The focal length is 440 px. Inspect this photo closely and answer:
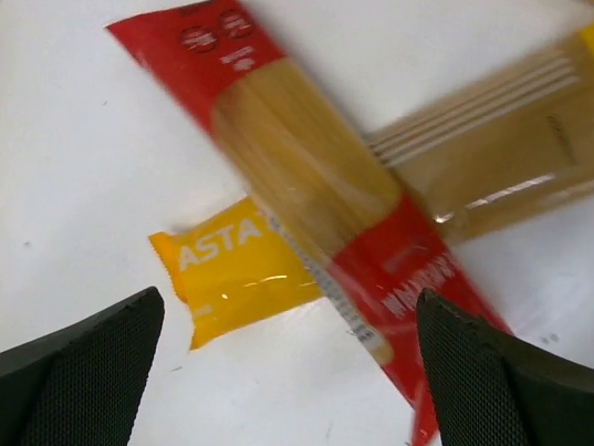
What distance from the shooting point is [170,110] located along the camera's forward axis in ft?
1.006

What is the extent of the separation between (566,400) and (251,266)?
0.713 feet

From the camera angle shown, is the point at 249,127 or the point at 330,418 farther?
the point at 330,418

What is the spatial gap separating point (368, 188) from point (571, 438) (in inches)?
6.42

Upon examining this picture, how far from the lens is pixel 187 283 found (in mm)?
274

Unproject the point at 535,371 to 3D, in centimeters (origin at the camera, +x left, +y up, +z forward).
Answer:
(-4.3, -2.6, 7.5)

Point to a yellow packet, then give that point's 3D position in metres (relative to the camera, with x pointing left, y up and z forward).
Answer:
(509, 143), at (-0.109, 0.041, 0.223)

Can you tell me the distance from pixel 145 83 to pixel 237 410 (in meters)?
0.248

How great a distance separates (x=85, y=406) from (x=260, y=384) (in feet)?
0.771

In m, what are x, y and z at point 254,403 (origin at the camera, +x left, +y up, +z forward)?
(0.031, -0.135, 0.319)

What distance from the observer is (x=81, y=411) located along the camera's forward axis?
0.304 feet

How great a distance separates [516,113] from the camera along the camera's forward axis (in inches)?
8.74

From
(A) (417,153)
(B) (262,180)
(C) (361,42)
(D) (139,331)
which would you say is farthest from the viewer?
(C) (361,42)

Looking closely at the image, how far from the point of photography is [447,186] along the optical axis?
9.21 inches

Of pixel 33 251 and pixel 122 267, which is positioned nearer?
pixel 122 267

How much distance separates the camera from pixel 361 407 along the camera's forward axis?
0.294 m

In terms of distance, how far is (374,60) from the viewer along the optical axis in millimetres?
261

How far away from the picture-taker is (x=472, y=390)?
9.4cm

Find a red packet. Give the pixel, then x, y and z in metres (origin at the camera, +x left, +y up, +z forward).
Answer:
(315,185), at (-0.009, 0.018, 0.213)
